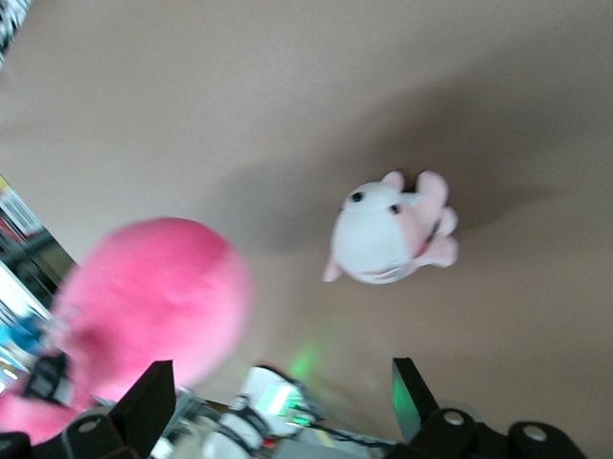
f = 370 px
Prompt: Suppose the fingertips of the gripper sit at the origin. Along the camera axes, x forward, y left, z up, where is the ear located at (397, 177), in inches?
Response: [12.7, -5.0, 5.1]

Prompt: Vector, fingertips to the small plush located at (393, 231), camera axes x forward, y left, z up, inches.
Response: [8.4, -3.8, 2.3]

